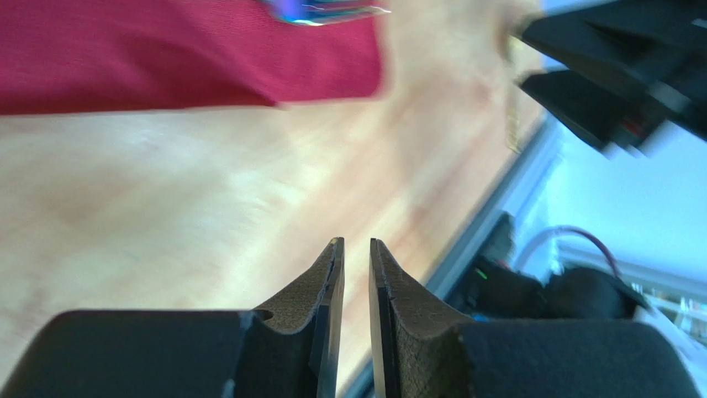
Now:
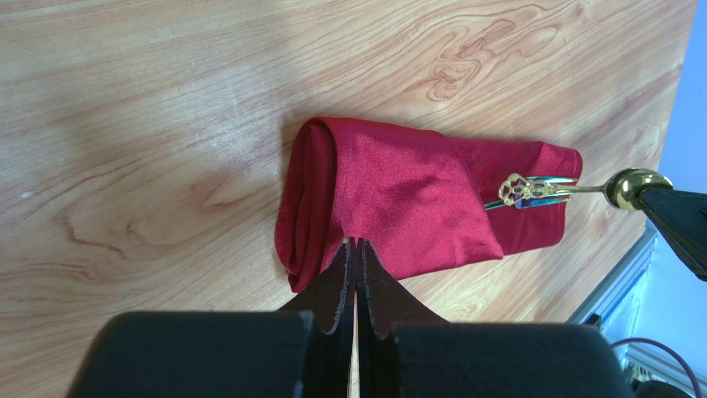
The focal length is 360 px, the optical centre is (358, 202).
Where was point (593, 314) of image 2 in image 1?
[504, 213]
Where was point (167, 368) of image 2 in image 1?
on the gripper
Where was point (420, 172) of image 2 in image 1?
out of view
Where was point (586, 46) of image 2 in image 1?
out of view
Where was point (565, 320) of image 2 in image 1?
[462, 220]
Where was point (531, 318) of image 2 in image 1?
[409, 219]
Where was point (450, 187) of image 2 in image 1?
out of view
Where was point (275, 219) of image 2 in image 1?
out of view
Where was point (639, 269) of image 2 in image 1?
[546, 158]
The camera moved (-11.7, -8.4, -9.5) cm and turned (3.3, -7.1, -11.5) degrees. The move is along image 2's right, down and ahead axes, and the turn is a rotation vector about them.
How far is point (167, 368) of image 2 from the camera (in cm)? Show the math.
Same point in image 1: it moves with the camera, so can't triangulate
Estimated depth ≈ 3.0 cm
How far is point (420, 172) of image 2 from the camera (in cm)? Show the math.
Same point in image 1: out of view, so can't triangulate
Estimated depth ≈ 18.5 cm
